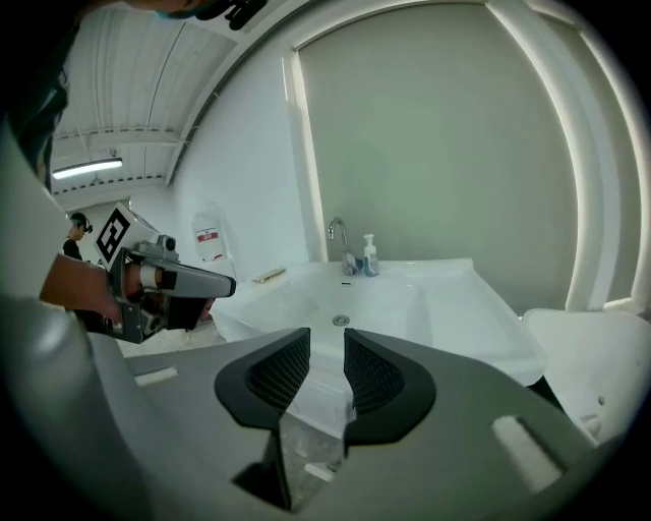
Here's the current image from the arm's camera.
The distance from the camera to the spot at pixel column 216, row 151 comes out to 1147 millimeters.
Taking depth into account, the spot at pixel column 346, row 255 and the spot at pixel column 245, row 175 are 944 millimeters apart.
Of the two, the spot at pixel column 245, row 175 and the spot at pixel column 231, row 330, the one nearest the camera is the spot at pixel column 231, row 330.
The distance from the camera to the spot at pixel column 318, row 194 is 890 millimeters.
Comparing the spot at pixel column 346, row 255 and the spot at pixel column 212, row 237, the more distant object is the spot at pixel column 212, row 237.
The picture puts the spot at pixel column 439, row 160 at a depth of 539 millimeters.
